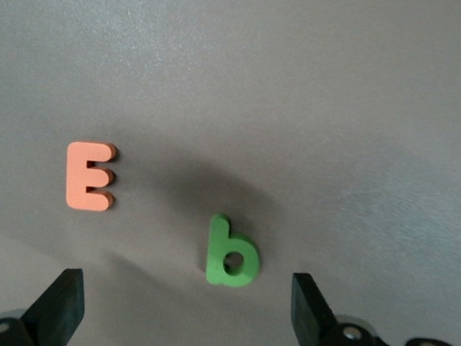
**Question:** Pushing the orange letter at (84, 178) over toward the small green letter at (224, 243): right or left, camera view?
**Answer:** right

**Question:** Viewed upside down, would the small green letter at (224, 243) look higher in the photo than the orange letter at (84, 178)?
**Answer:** yes

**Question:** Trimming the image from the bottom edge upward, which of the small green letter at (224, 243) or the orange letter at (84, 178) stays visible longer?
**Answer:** the orange letter

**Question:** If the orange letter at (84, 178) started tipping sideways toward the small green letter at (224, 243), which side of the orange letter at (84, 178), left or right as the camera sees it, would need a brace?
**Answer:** right

